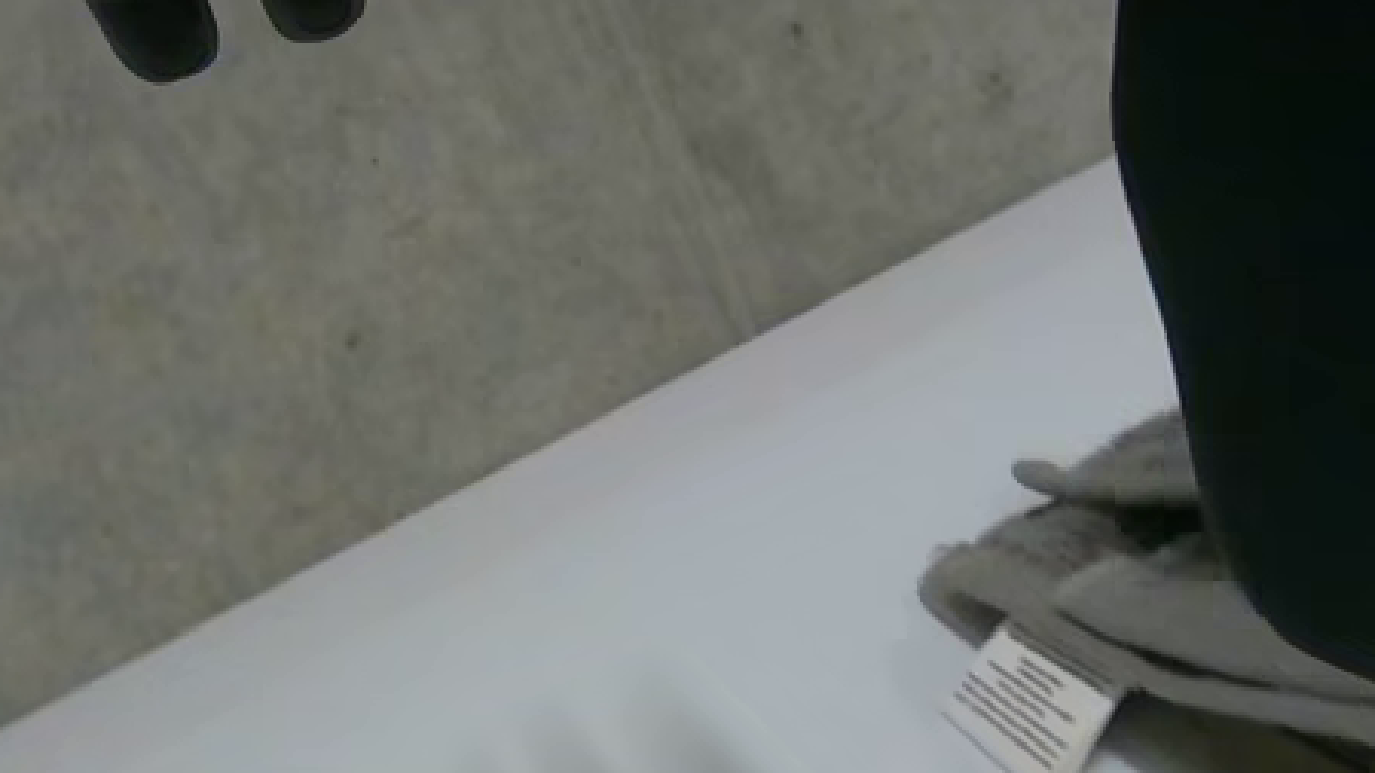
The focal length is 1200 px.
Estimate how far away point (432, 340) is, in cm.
66.0
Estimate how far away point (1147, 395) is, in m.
0.399
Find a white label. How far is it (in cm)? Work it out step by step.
Location: (1025, 707)
Endpoints: (999, 762), (1057, 665)
Size in pixels = sqrt((1057 - 999)**2 + (762 - 665)**2) = 113 px
True size ~ 2.4 cm
Distance from the camera = focal length * true size / size in pixels = 1200 * 2.4 / 113 = 25.5 cm
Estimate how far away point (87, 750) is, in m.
0.518
